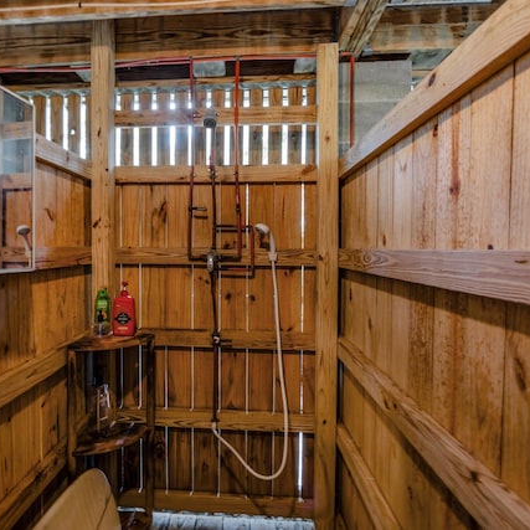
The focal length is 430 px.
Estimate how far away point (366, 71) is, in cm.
186.6
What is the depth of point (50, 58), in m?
1.885
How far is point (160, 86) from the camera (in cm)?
197.4
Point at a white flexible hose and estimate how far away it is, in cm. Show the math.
Location: (284, 394)
Edges: (260, 478), (274, 255)
Span in pixels = sqrt((274 - 260)**2 + (478 - 255)**2) = 223 px
Physical span ~ 97.7 cm
Distance = focal length * physical span / span in pixels = 430 * 97.7 / 223 = 188.4 cm
